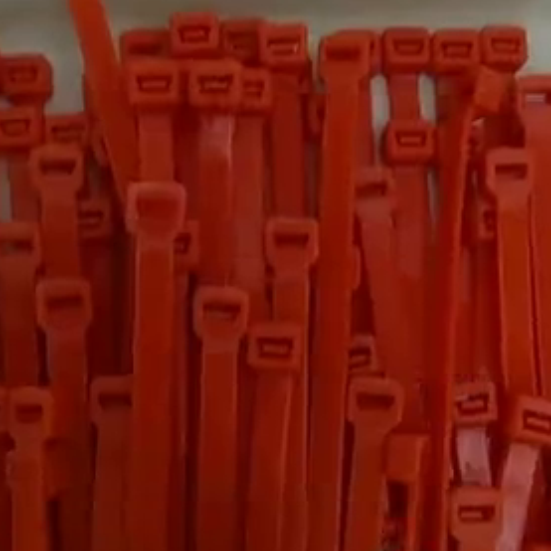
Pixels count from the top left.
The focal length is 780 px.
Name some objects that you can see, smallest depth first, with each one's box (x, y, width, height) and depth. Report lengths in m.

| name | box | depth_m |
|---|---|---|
| red zip tie | [187, 60, 56, 224] | 0.133 |
| red zip tie | [231, 68, 42, 254] | 0.138 |
| red zip tie | [30, 143, 54, 133] | 0.141 |
| red zip tie | [259, 22, 51, 195] | 0.144 |

